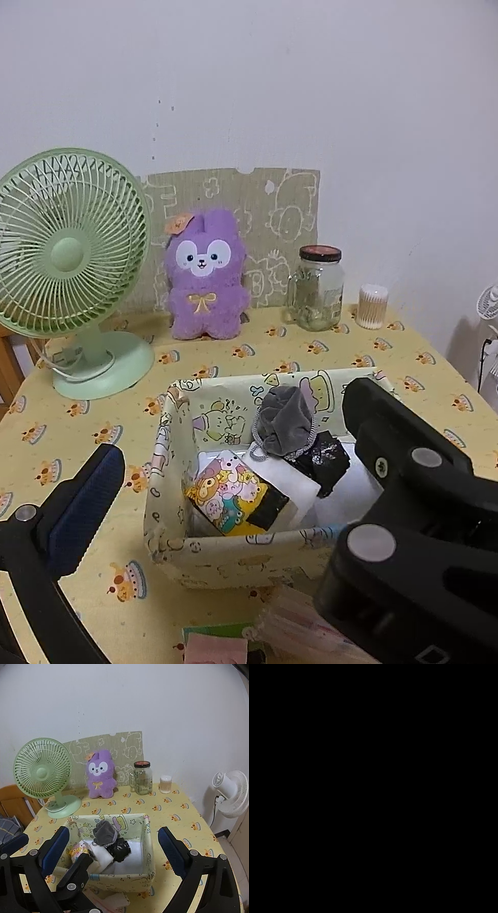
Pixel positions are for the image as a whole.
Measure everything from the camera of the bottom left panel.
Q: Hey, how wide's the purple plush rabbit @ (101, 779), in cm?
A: 12.4
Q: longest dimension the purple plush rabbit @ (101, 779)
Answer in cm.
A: 22.3
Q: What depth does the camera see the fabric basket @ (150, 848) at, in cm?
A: 18.0
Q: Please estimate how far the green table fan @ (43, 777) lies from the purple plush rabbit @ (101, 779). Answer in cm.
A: 25.1
